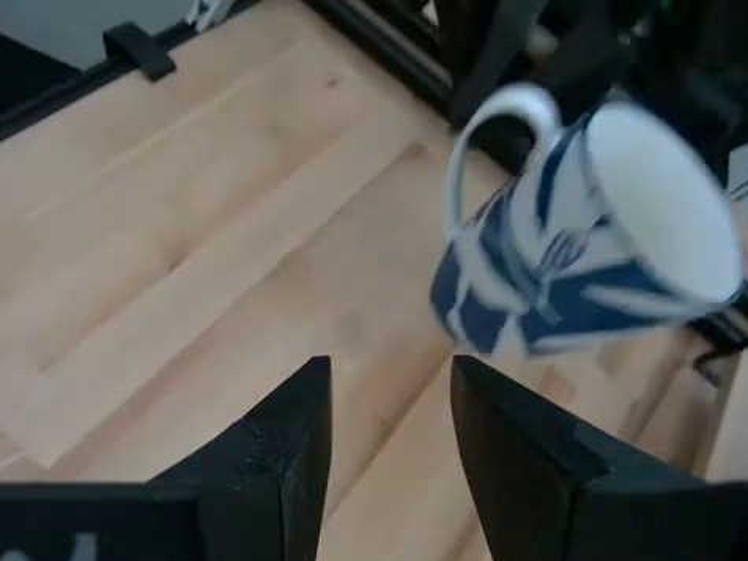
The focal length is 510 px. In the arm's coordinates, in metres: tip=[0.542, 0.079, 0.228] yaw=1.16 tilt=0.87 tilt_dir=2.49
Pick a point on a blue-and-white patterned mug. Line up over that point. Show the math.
Blue-and-white patterned mug: pixel (596, 257)
Spot straight below the gripper: (263, 483)
Error right in the image: about 0.080 m
Error up in the image: about 0.052 m
Image right, in the arm's axes = (cos(yaw), sin(yaw)) = (cos(1.16), sin(1.16)) = (0.399, 0.917)
Image up, in the arm's axes = (-sin(yaw), cos(yaw)) = (-0.917, 0.399)
Move = error right * image right + error up * image up = 0.080 * (0.399, 0.917) + 0.052 * (-0.917, 0.399) = (-0.016, 0.094) m
Goal = tip + move = (0.542, 0.079) + (-0.016, 0.094) = (0.526, 0.173) m
Distance to move = sqrt((-0.016)^2 + 0.094^2) = 0.095 m
Lined up to begin with (within 0.02 m)? 0.095 >= 0.02, so no
